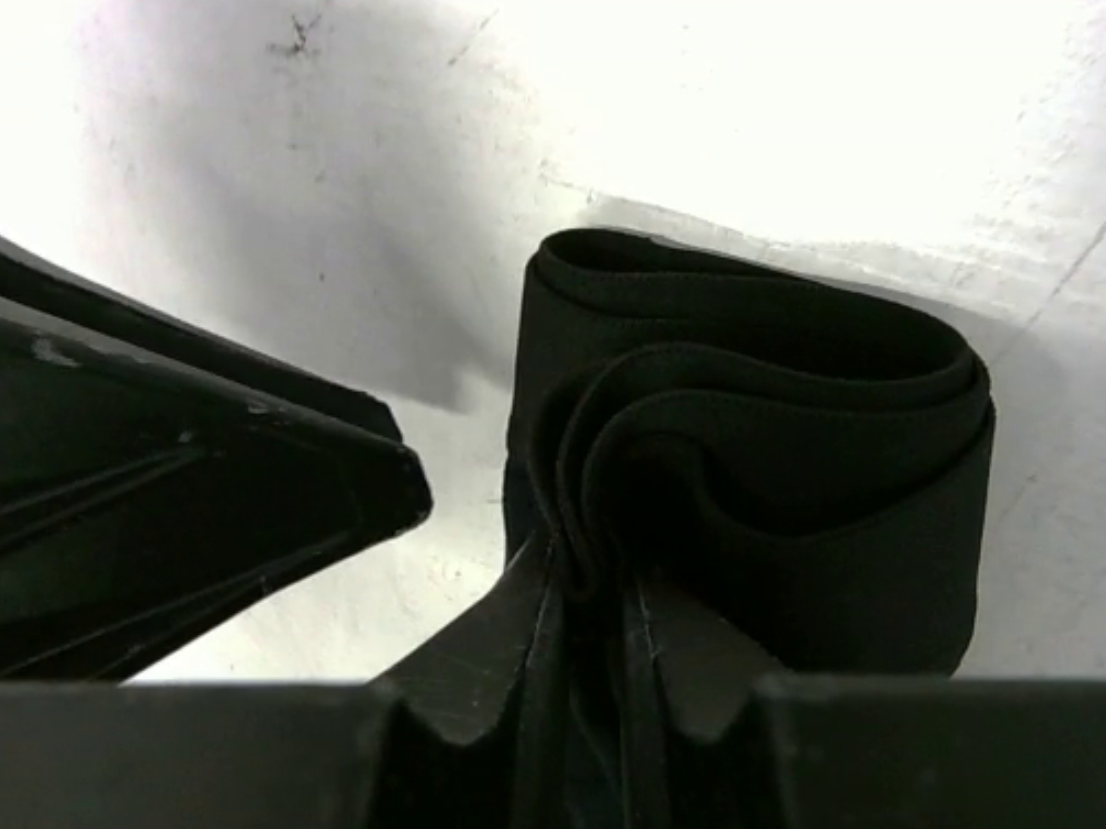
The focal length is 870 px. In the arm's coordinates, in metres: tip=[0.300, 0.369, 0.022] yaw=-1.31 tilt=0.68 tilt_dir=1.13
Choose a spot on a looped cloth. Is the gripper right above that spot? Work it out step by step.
Looped cloth: pixel (779, 469)
Going straight down, the gripper lands at: (626, 490)
Offset right in the image ≈ 0.036 m
Offset up in the image ≈ 0.026 m
Image right, in the arm's axes = (cos(yaw), sin(yaw)) = (cos(-1.31), sin(-1.31)) = (0.258, -0.966)
Image up, in the arm's axes = (-sin(yaw), cos(yaw)) = (0.966, 0.258)
Move = offset right × image right + offset up × image up = 0.036 × (0.258, -0.966) + 0.026 × (0.966, 0.258) = (0.034, -0.028) m
New position = tip + move = (0.300, 0.369) + (0.034, -0.028) = (0.334, 0.341) m
Distance to move = √(0.034² + (-0.028)²) = 0.044 m
Lined up (within 0.02 m)? 0.044 ≥ 0.02, so no
